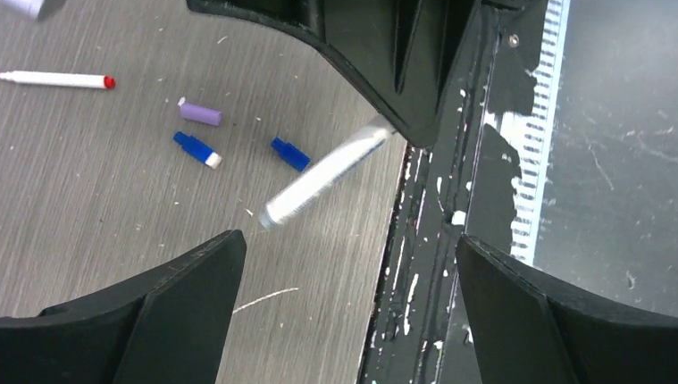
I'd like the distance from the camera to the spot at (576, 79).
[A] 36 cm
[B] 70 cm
[A]
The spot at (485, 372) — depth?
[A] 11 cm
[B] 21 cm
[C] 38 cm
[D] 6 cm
[A]
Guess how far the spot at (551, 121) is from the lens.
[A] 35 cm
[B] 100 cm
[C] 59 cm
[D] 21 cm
[A]
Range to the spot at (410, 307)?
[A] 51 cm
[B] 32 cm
[B]
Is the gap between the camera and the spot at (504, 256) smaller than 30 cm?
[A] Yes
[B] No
[A]
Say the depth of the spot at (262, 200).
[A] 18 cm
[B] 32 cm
[B]
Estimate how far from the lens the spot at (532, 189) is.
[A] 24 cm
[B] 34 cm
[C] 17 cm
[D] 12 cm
[B]
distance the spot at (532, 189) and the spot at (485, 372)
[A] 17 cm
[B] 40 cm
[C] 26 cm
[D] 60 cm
[C]
